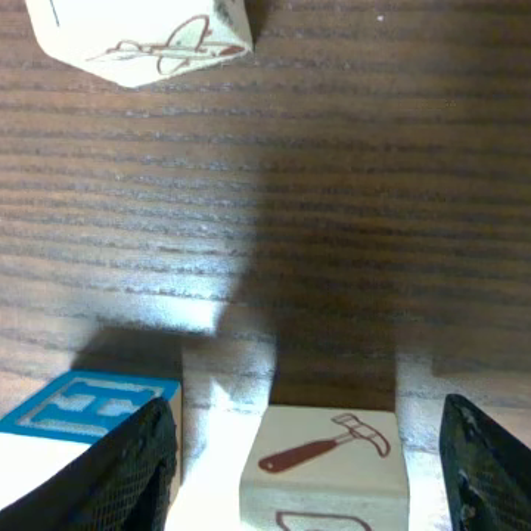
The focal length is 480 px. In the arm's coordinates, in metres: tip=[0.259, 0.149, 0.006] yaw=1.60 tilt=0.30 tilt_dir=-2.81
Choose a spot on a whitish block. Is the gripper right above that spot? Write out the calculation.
Whitish block: at (325, 481)
Where the gripper would land: (298, 439)
Error right in the image ~ 0.006 m
Error up in the image ~ -0.003 m
Image right, in the arm's axes = (cos(yaw), sin(yaw)) = (cos(1.60), sin(1.60)) = (-0.029, 1.000)
Image up, in the arm's axes = (-sin(yaw), cos(yaw)) = (-1.000, -0.029)
Move = error right * image right + error up * image up = 0.006 * (-0.029, 1.000) + (-0.003) * (-1.000, -0.029) = (0.003, 0.006) m
New position = tip + move = (0.259, 0.149) + (0.003, 0.006) = (0.262, 0.155) m
Length of the move = sqrt(0.003**2 + 0.006**2) = 0.007 m
Lined up (within 0.02 m)? 0.007 < 0.02, so yes
